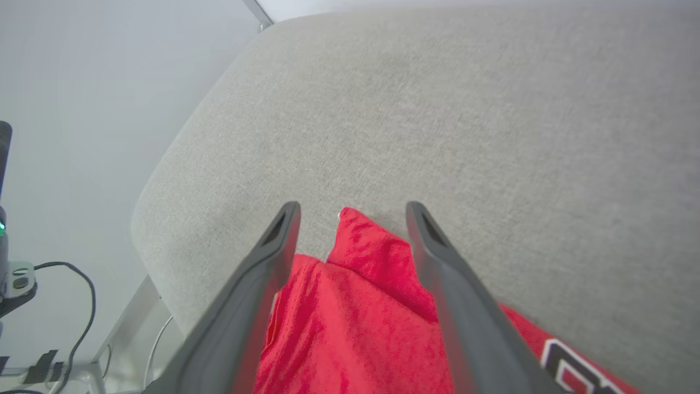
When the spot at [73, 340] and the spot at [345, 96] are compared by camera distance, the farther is the spot at [73, 340].
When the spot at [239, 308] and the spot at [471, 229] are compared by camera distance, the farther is the spot at [471, 229].
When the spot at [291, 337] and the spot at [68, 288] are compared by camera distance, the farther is the spot at [68, 288].
